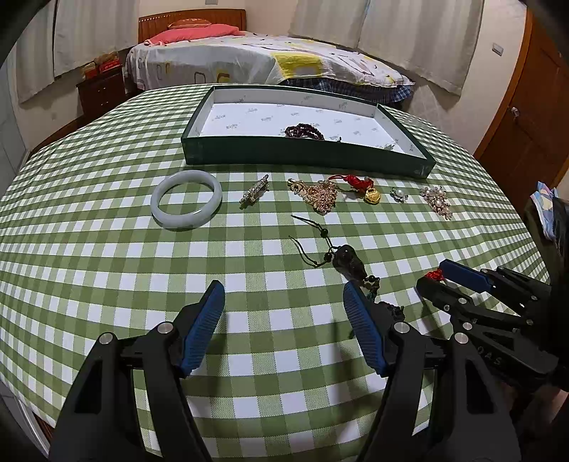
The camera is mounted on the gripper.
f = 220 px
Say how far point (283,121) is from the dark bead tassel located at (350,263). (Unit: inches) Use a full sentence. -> The estimated distance from the dark bead tassel located at (350,263) to point (283,121) is 9.9 inches.
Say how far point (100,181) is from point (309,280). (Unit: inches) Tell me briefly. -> The estimated distance from point (309,280) to point (100,181) is 10.3 inches.
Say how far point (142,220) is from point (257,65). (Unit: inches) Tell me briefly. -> The estimated distance from point (257,65) to point (142,220) is 23.3 inches.
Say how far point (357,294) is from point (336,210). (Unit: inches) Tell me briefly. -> The estimated distance from point (336,210) to point (357,294) is 4.6 inches.
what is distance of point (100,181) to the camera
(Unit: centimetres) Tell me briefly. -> The distance between the lens and point (100,181) is 19.2 centimetres.
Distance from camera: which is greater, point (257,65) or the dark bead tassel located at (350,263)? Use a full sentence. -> Ranking point (257,65) and the dark bead tassel located at (350,263) by depth, the farther comes out as point (257,65).
